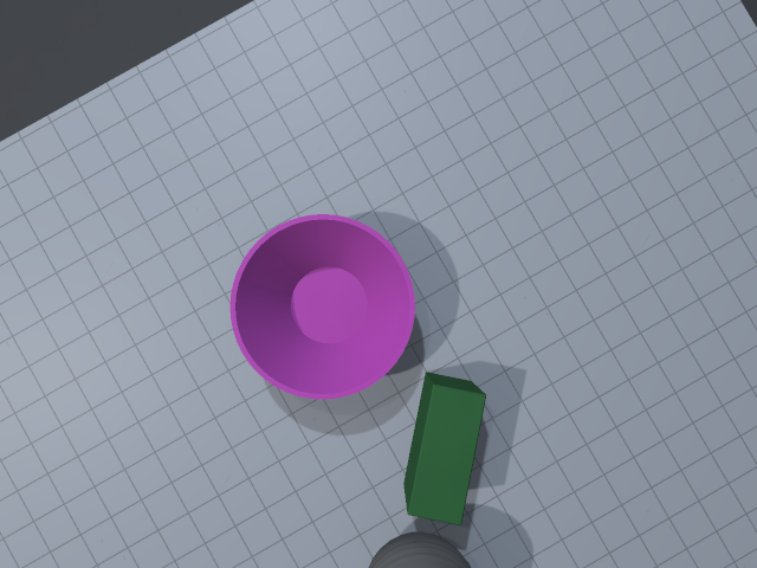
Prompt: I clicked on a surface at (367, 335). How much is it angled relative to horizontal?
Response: 52 deg

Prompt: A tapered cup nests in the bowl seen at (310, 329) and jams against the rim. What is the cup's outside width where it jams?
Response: 9.8 cm

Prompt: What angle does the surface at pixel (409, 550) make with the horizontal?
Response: 78 deg

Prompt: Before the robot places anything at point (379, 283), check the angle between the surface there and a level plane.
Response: 52 deg

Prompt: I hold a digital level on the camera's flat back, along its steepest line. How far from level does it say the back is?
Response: 2 deg

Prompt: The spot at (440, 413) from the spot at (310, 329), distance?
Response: 9.6 cm

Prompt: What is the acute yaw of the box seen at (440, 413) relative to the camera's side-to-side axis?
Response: 79 deg

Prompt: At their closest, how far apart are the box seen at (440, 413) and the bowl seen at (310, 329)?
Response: 2.3 cm

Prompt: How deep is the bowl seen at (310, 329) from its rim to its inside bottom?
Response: 3.2 cm

